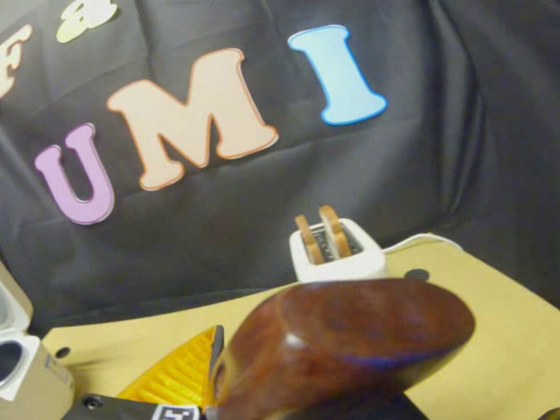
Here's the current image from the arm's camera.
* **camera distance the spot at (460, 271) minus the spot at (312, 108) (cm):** -18.0
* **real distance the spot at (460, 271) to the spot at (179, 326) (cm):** 64.8
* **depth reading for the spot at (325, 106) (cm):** 68.0
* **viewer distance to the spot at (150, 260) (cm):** 74.5
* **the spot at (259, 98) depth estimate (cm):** 67.5
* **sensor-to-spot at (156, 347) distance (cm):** 49.3
